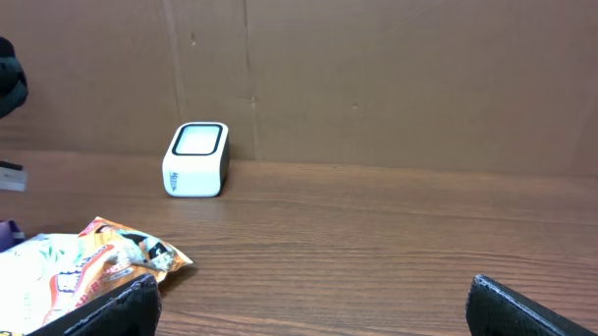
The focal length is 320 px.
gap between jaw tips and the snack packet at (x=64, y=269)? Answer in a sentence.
Right now, the snack packet at (x=64, y=269) is 31.2 centimetres from the gripper tips.

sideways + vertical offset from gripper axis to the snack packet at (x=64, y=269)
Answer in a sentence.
The alignment correction needed for the snack packet at (x=64, y=269) in the tool frame is 23.3 centimetres left and 13.2 centimetres down.

